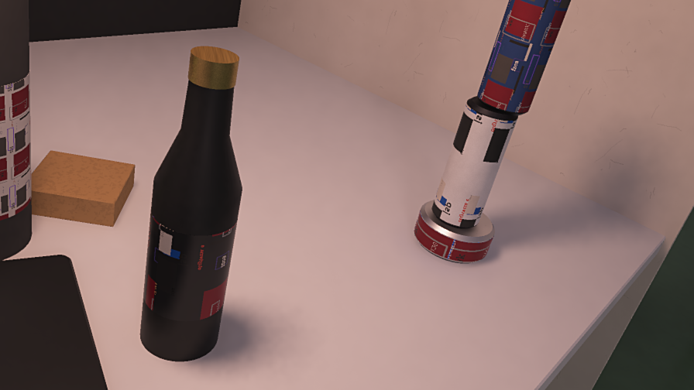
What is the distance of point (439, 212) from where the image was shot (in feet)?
2.25

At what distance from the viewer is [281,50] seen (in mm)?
1208

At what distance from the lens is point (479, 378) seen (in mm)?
540

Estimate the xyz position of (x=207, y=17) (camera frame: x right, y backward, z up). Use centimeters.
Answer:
(-26.3, -120.9, 33.4)

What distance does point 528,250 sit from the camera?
0.75m

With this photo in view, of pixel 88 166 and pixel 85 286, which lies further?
pixel 88 166

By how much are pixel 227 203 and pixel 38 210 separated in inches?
10.52

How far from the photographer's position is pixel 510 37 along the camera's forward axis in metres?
0.59

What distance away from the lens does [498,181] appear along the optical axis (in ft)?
2.97

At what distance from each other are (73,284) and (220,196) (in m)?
0.18

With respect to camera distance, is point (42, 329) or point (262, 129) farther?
point (262, 129)

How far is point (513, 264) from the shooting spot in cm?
71.6

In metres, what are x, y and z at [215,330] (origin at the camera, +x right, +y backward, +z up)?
(-0.101, -0.493, -0.104)

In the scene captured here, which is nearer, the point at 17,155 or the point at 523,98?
the point at 17,155

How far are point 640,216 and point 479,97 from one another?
1.277 feet

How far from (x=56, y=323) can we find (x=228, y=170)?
18.1 centimetres

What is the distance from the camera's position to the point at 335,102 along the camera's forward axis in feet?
3.39

